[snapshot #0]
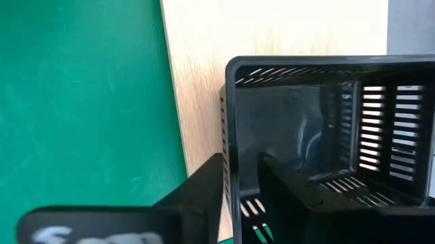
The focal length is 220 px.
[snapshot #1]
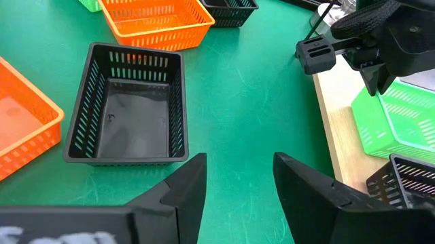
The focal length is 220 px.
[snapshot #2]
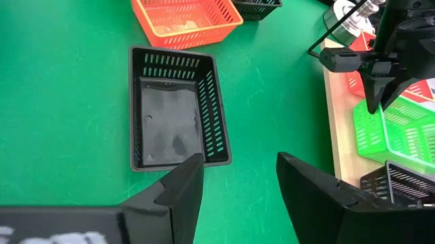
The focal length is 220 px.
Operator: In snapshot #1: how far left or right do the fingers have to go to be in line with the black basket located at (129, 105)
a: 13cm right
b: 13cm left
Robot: b
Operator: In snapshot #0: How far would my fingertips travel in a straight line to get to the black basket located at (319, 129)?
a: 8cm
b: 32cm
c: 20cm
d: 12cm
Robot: d
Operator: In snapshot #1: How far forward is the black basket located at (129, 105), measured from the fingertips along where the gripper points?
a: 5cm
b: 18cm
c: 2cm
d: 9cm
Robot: b
